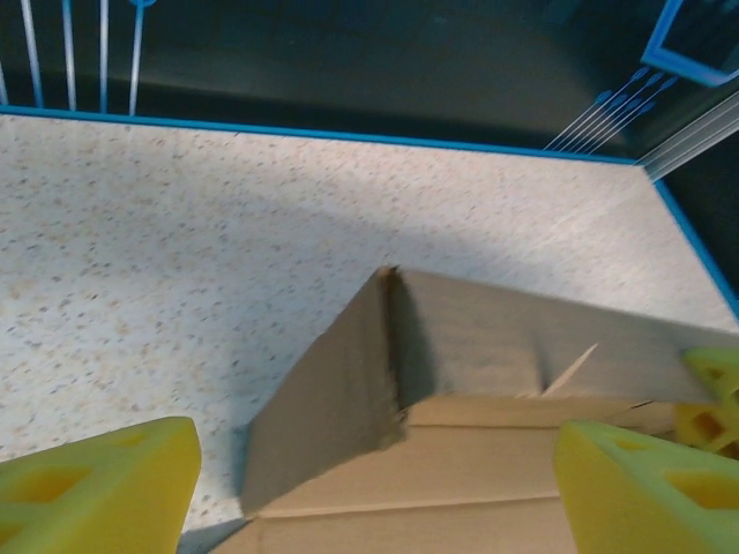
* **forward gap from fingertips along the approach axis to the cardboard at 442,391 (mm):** 23
